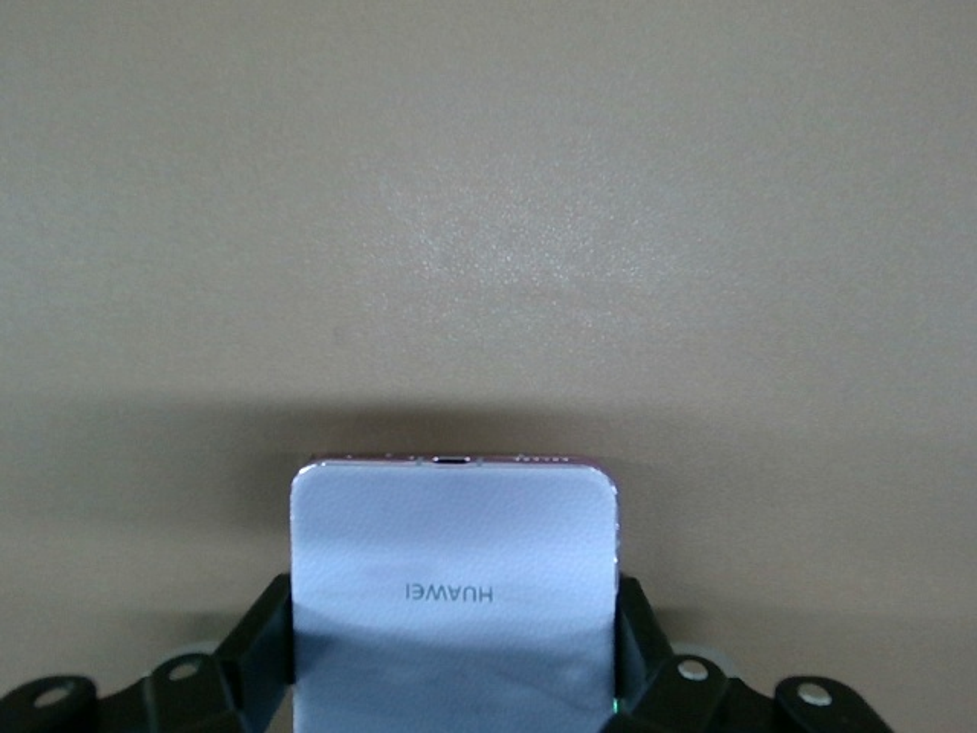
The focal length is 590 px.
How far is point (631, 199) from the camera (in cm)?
14.7
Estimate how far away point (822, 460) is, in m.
0.151
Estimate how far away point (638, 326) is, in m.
0.148
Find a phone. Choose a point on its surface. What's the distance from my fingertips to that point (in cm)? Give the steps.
Where the fingertips would meet: at (456, 596), depth ≈ 16.4 cm
Phone: at (455, 576), depth ≈ 12.5 cm
Forward = object depth - fingertip depth = 12.5 - 16.4 = -3.9 cm
Right of the fingertips ≈ 0.2 cm
Down from the fingertips ≈ -1.9 cm
Straight-line distance = √(forward² + right² + down²) = √((-3.9)² + 0.2² + (-1.9)²) = 4.3 cm
